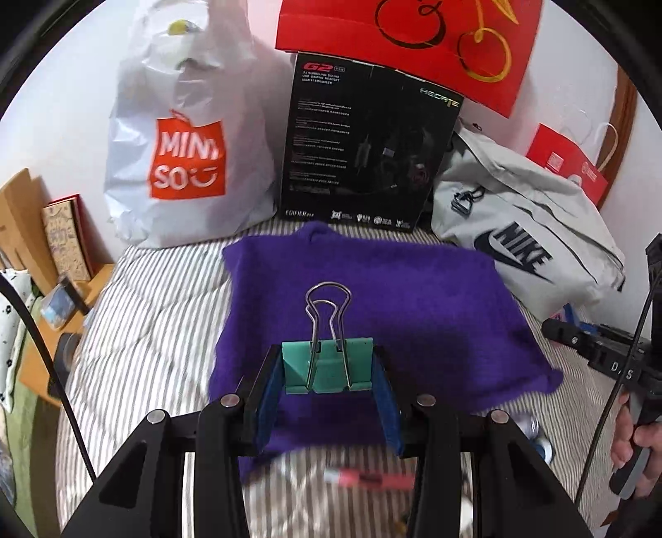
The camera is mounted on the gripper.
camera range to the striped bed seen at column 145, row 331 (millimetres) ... 204
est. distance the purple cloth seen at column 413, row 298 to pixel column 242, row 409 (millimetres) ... 250
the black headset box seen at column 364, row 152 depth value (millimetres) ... 286
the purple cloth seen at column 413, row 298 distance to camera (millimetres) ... 285
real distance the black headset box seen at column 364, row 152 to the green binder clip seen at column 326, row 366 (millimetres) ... 274
